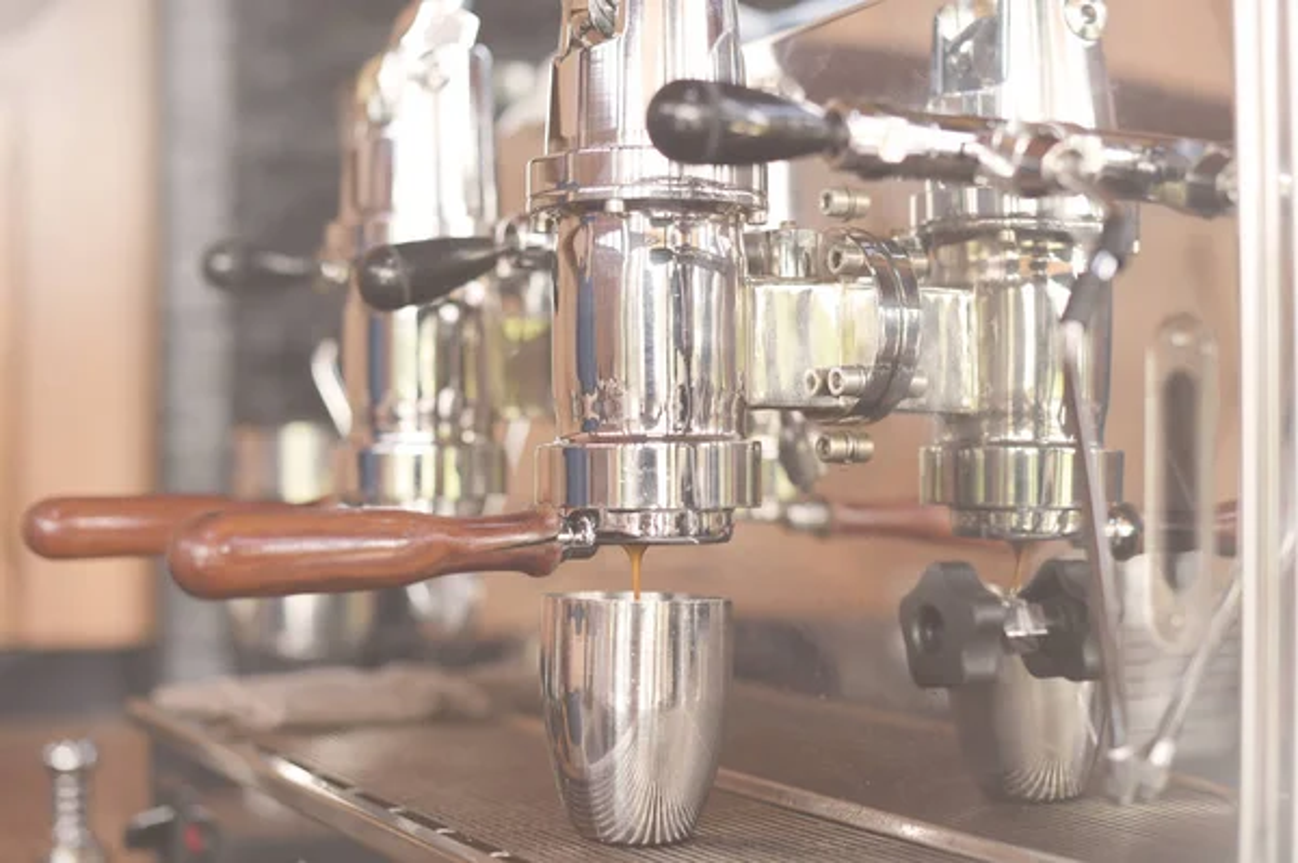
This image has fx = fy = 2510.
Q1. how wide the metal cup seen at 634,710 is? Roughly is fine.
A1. roughly 0.07 m

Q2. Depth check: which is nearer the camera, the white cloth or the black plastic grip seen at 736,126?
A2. the black plastic grip

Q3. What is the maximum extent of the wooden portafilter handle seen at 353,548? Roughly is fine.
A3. roughly 0.14 m

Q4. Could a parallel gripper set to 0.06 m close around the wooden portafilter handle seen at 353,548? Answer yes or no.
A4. yes

